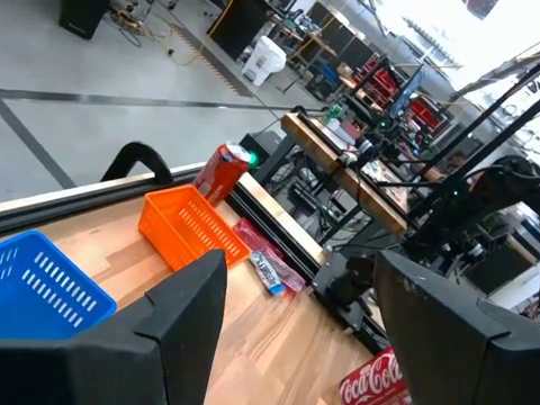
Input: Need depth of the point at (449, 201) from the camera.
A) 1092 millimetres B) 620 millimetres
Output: B) 620 millimetres
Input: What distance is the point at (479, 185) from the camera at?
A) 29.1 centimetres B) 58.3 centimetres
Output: B) 58.3 centimetres
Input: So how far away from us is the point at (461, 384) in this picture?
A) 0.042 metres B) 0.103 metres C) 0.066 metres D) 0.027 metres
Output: C) 0.066 metres
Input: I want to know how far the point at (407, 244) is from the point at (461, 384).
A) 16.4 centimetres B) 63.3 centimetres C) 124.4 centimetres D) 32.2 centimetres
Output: B) 63.3 centimetres
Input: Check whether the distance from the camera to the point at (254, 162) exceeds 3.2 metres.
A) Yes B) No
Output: B) No
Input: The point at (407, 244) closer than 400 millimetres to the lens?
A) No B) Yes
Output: A) No
